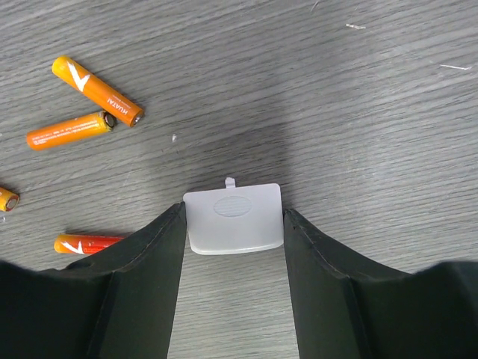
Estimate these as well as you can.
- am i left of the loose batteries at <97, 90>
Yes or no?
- No.
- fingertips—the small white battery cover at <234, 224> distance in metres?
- About 0.006 metres straight-line.
